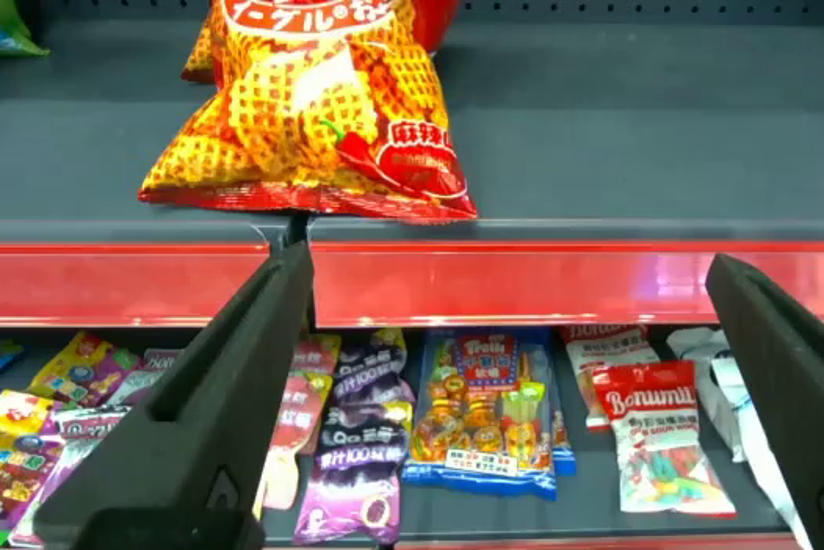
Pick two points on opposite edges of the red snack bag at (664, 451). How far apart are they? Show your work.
Actual size ~ 16.1 cm
Opposite edges: (646, 365), (677, 509)
Size in the image = sqrt((677 - 646)**2 + (509 - 365)**2) = 147 px
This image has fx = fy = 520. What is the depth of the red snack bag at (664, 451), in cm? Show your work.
Distance = focal length * actual size / size in the image = 520 * 16.1 / 147 = 57.0 cm
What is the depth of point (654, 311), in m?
0.246
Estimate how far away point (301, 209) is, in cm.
25.3
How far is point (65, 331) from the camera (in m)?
0.693
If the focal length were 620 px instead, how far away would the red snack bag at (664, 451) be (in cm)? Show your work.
Distance = focal length * actual size / size in the image = 620 * 16.1 / 147 = 67.9 cm
